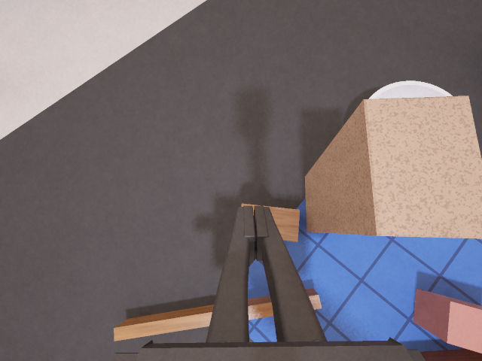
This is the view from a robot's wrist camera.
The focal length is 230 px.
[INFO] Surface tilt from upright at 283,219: 90°
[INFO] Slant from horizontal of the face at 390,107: 0°
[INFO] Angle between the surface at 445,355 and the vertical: 0°
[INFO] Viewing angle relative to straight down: 14°
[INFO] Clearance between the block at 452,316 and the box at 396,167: 3.0 inches
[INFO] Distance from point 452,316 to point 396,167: 6.7 inches
